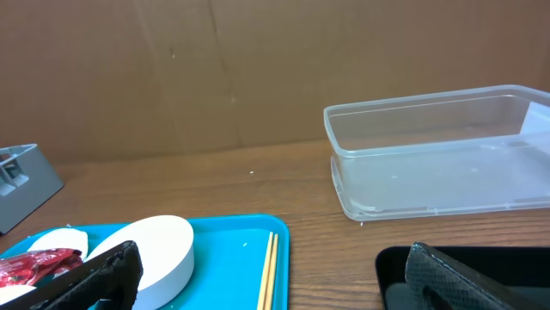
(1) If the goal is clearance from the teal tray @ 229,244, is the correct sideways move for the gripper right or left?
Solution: Right.
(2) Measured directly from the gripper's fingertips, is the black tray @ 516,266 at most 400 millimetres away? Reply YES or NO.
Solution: YES.
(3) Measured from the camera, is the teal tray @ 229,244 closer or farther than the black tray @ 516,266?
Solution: Farther.
